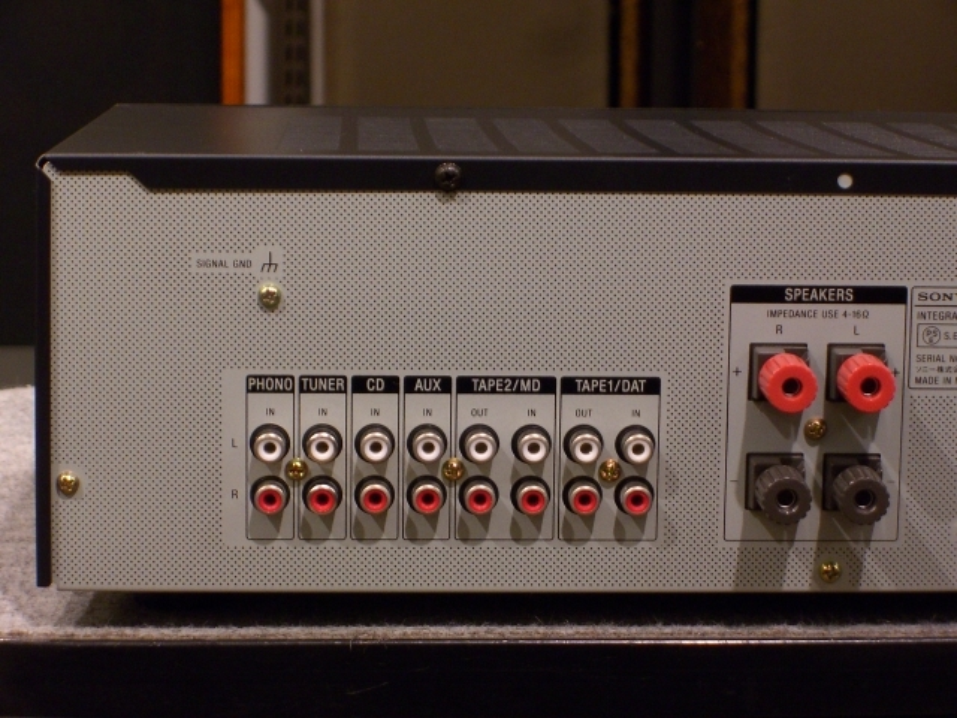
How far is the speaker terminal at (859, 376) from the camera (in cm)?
83.7
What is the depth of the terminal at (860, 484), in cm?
84.1
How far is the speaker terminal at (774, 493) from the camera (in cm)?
84.0
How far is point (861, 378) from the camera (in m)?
0.830
